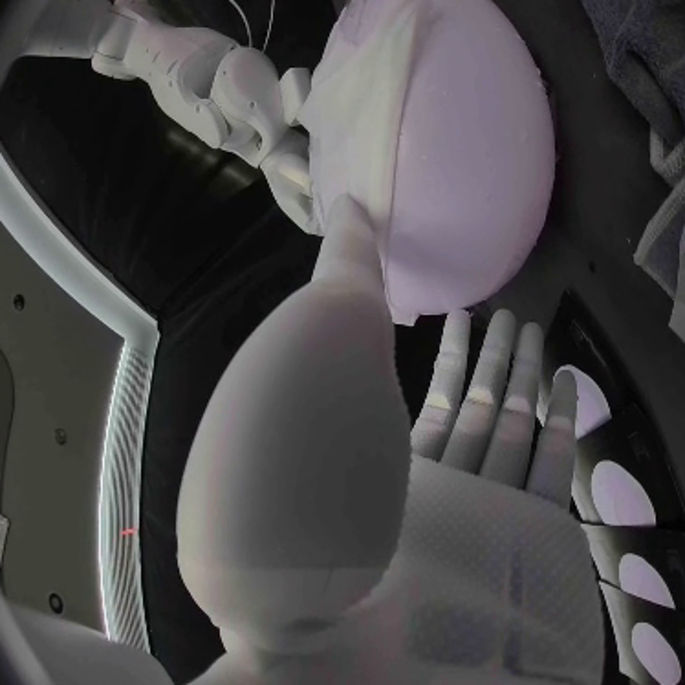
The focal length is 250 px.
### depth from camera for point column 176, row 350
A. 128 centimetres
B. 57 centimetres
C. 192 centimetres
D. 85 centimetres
A

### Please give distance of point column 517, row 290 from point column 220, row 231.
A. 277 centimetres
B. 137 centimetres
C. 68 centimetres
B

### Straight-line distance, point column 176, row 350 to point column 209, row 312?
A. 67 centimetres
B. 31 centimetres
B

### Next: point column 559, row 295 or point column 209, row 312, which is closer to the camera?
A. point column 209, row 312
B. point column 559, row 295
B

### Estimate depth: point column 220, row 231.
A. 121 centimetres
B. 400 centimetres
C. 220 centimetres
A

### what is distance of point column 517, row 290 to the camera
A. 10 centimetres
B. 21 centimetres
B

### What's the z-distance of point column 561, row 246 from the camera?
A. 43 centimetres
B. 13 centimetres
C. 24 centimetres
B

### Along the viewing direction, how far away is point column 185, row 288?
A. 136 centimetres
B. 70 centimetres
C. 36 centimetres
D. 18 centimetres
A

